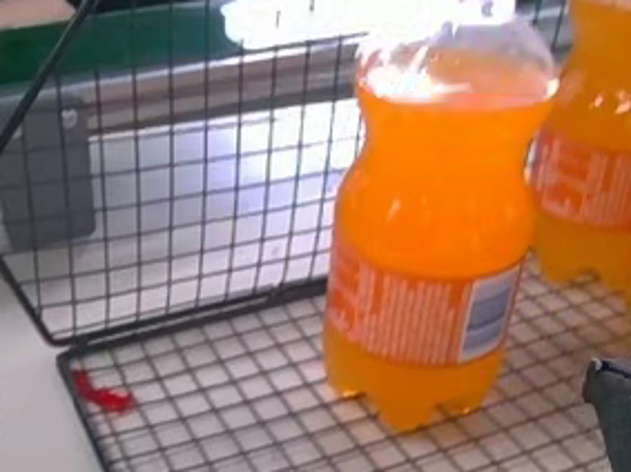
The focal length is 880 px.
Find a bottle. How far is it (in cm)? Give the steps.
Location: (455, 87)
Endpoints: (359, 155), (524, 180)
Size in pixels = sqrt((524 - 359)**2 + (180 - 155)**2) = 167 px
Actual size ~ 5.0 cm
Depth = focal length * actual size / size in pixels = 880 * 5.0 / 167 = 26.3 cm
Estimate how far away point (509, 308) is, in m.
0.286
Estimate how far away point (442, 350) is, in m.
0.283
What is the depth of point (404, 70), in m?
0.248
